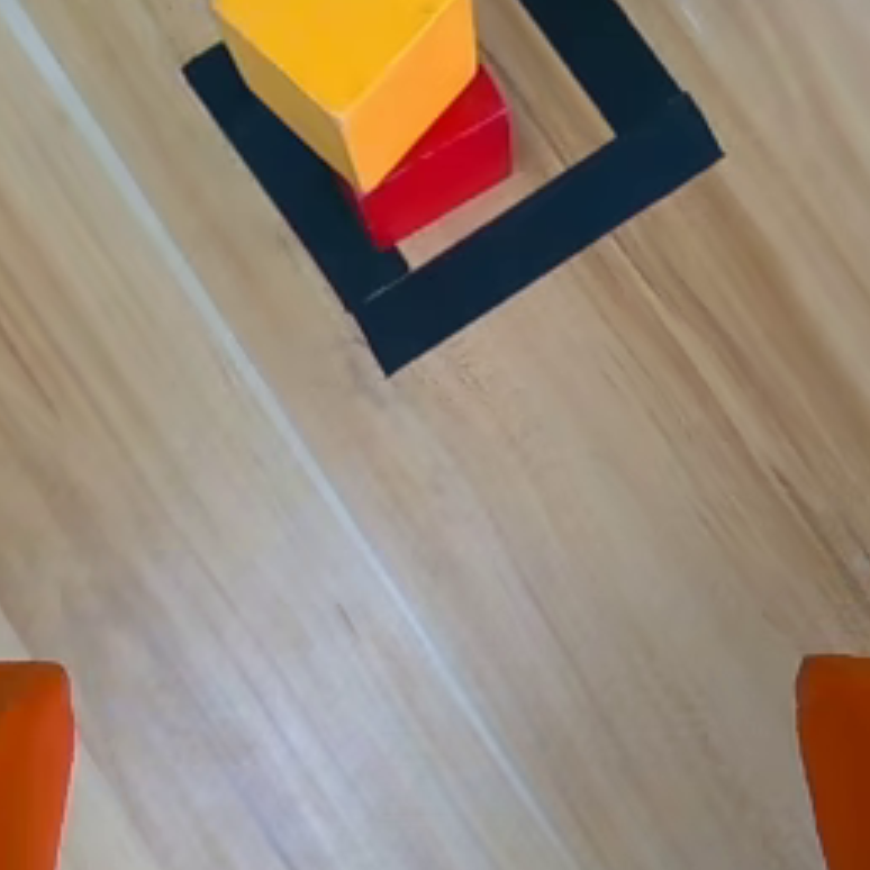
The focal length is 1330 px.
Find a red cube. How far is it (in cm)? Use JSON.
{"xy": [463, 156], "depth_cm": 31.3}
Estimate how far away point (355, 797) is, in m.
0.340
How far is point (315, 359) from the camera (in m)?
0.345
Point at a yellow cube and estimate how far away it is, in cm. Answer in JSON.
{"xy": [342, 11], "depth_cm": 26.5}
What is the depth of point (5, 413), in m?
0.355
